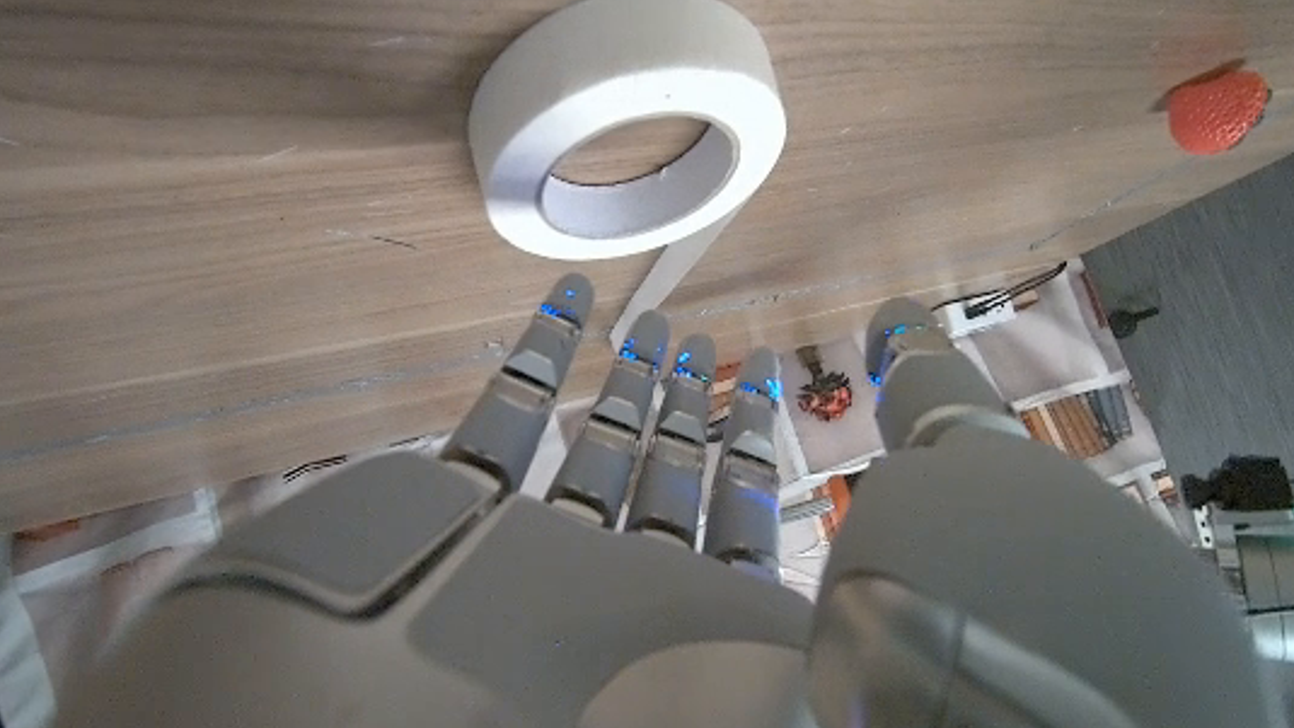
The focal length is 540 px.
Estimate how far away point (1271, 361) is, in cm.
151.4
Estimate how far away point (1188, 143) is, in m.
0.345
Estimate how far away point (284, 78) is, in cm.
15.0
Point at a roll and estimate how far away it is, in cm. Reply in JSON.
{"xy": [630, 114], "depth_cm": 16.6}
